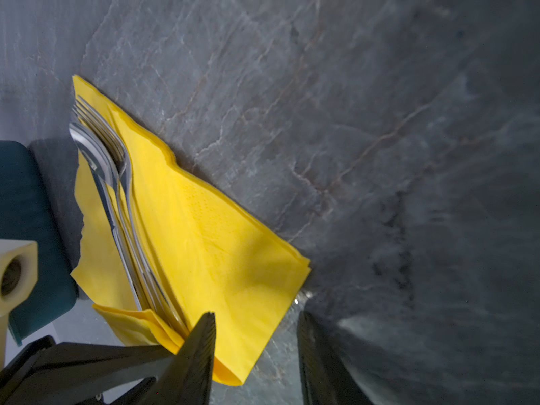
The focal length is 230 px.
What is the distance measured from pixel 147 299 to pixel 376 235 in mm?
164

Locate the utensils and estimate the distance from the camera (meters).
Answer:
(118, 182), 0.146 meters

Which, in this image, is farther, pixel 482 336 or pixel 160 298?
pixel 160 298

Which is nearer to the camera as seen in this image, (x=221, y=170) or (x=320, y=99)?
(x=320, y=99)

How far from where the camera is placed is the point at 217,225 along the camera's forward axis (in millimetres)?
108

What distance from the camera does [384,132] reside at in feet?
0.217

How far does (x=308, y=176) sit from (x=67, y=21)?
0.661 feet

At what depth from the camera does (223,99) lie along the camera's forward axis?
0.303ft

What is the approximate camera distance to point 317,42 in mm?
69

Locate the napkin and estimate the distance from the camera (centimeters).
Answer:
(209, 246), 11.3 centimeters

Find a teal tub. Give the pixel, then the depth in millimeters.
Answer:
(6,196), 238 millimeters

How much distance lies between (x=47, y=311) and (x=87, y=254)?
0.135 m

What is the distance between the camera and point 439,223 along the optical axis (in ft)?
0.214

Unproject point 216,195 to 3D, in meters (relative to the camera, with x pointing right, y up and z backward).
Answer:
(-0.025, 0.003, -0.105)

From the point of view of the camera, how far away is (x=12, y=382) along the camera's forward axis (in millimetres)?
119

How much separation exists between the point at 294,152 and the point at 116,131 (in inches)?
4.67

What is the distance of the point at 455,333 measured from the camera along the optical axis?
0.231ft

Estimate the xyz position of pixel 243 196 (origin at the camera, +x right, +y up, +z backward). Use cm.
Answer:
(-1.2, 0.3, -10.0)

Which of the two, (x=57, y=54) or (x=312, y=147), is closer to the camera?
(x=312, y=147)

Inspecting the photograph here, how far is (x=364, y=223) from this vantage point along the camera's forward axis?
76 millimetres
